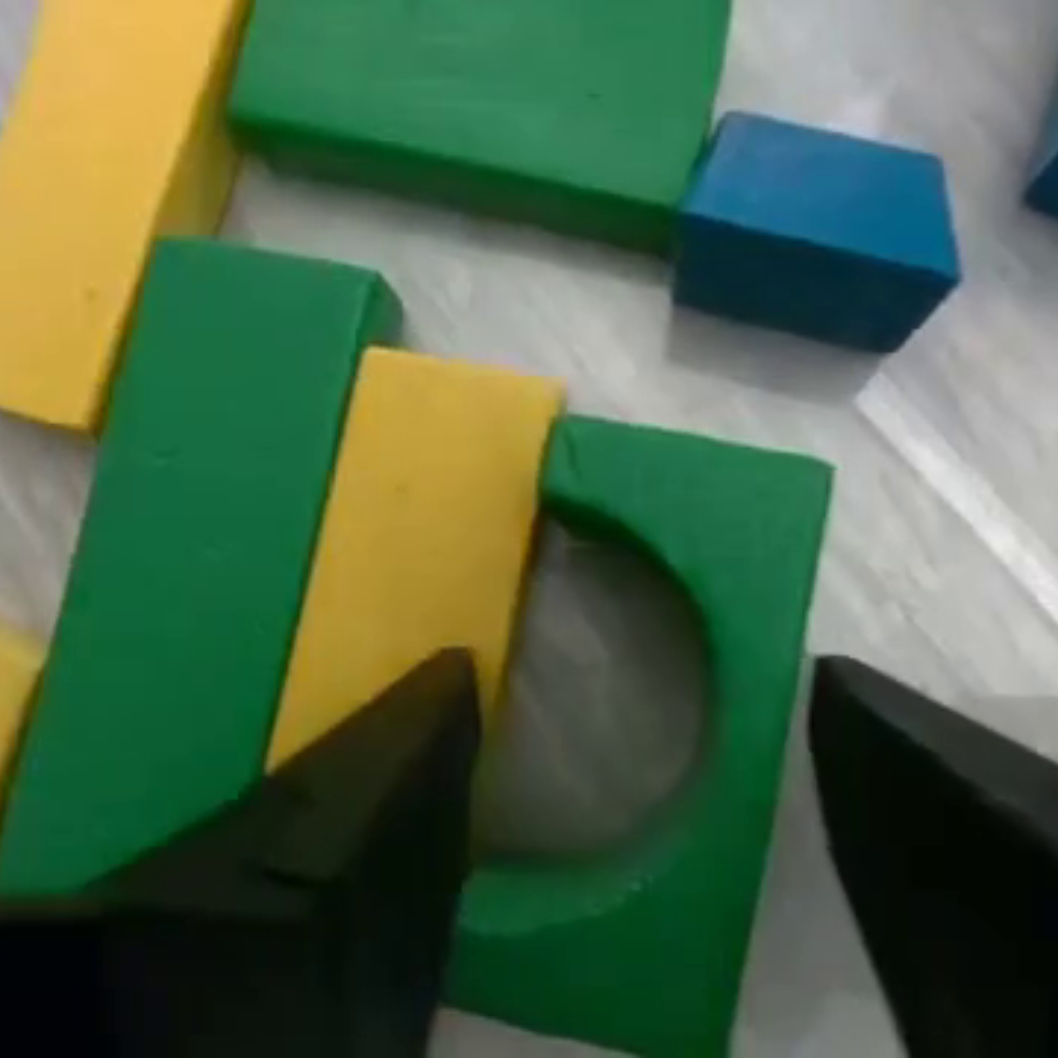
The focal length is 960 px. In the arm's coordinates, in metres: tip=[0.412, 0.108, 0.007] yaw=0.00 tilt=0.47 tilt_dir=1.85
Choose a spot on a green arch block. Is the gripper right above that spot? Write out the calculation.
Green arch block: at (765, 624)
Where the gripper would land: (660, 685)
Gap right in the picture ≈ 0.011 m
Gap up in the picture ≈ 0.008 m
Picture right, in the arm's axes = (cos(yaw), sin(yaw)) = (cos(0.00), sin(0.00)) = (1.000, 0.000)
Picture up, in the arm's axes = (-sin(yaw), cos(yaw)) = (0.000, 1.000)
Move = gap right × picture right + gap up × picture up = 0.011 × (1.000, 0.000) + 0.008 × (0.000, 1.000) = (0.011, 0.008) m
Target = tip + move = (0.412, 0.108) + (0.011, 0.008) = (0.423, 0.116) m
Length of the move = √(0.011² + 0.008²) = 0.014 m
Lined up (within 0.02 m)? 0.014 < 0.02, so yes
